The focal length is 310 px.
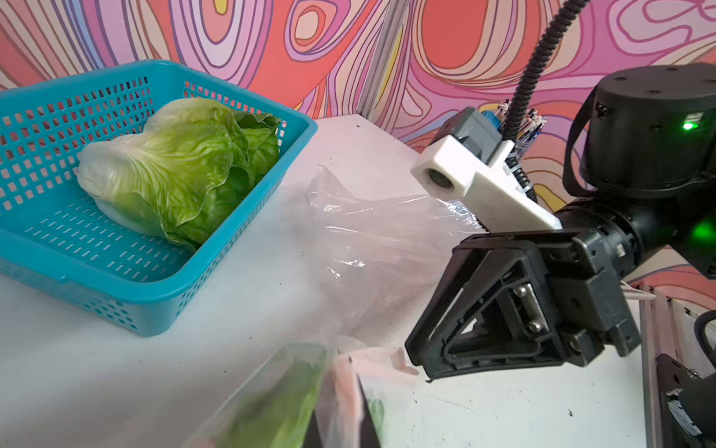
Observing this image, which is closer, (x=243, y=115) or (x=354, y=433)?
(x=354, y=433)

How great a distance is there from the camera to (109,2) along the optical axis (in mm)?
374

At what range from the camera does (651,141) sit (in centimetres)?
19.3

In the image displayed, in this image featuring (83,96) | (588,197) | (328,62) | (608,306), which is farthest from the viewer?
(328,62)

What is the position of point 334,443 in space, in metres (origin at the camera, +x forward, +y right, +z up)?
(0.069, -0.005, -0.044)

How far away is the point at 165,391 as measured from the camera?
0.24 m

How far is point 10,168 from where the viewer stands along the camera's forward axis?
28.0cm

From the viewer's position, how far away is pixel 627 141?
200 millimetres

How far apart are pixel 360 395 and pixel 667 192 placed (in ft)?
0.76

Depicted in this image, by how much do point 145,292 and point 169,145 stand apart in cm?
18.0

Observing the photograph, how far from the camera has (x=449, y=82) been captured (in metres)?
0.76

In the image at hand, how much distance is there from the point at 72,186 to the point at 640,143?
1.683ft

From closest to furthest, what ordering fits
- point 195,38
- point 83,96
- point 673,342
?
point 83,96
point 195,38
point 673,342

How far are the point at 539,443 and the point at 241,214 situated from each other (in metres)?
0.35

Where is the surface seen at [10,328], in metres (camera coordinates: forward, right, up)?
(0.233, -0.276, -0.077)

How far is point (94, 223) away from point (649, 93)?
0.48 meters

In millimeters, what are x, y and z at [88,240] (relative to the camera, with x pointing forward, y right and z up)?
(309, -281, -16)

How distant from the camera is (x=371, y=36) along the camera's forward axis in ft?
2.56

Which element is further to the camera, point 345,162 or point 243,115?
point 345,162

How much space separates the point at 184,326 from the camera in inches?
11.14

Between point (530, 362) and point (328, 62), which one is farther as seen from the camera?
point (328, 62)

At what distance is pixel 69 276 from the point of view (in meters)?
0.18

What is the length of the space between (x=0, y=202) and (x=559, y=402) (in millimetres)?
609
